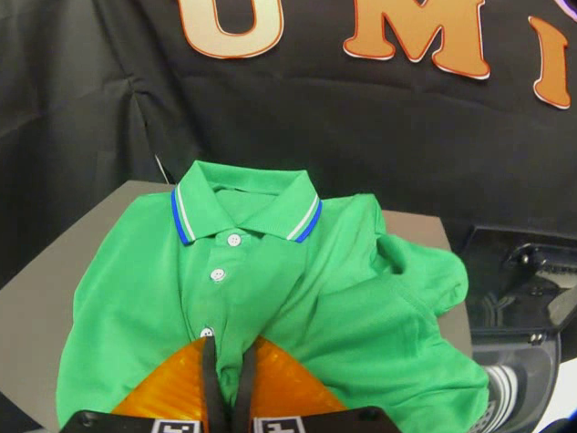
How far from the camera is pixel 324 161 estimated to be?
0.838 m

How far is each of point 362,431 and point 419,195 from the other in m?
0.840

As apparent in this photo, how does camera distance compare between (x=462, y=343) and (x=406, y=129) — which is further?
(x=406, y=129)

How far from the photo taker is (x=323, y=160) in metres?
0.838

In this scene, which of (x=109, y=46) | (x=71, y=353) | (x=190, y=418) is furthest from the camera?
(x=109, y=46)

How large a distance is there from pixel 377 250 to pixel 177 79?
86.6cm

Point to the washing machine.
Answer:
(519, 355)

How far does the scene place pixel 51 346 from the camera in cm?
15.0

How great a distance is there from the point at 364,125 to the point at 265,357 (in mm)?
739

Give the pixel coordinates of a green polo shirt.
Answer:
[275,310]

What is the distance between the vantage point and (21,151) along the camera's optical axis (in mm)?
530

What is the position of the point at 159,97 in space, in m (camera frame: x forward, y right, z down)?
(0.833, -0.400, -0.449)

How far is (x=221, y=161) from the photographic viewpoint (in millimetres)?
946

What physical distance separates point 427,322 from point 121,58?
3.420 feet

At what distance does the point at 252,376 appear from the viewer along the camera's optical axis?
0.098 metres

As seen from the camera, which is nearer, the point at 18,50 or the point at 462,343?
the point at 462,343

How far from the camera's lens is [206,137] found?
0.900m

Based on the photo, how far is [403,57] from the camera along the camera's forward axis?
59.2cm

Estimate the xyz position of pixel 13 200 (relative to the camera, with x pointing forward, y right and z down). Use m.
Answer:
(0.541, -0.719, -0.057)

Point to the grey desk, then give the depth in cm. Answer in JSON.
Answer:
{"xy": [22, 328], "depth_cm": 15.3}
